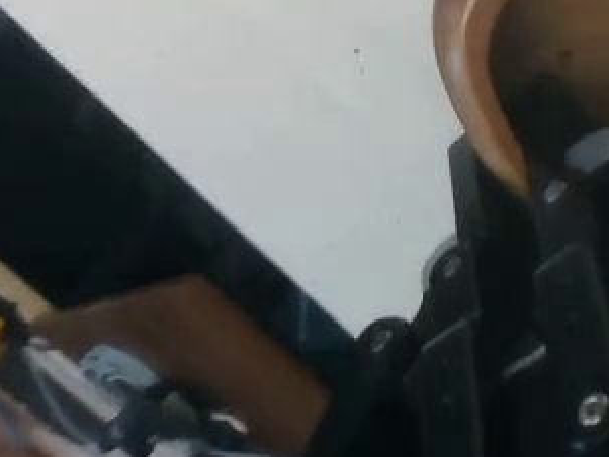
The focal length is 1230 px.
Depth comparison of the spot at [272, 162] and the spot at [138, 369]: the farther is the spot at [138, 369].
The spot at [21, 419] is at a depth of 1684 millimetres.
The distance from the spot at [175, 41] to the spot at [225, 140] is 70 millimetres.
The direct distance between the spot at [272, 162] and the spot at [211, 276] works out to 340 millimetres.
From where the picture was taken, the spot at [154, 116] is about 701 millimetres away.
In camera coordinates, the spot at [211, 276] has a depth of 996 millimetres.
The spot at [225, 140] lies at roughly 679 millimetres from the camera.
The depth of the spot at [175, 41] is 630 millimetres.
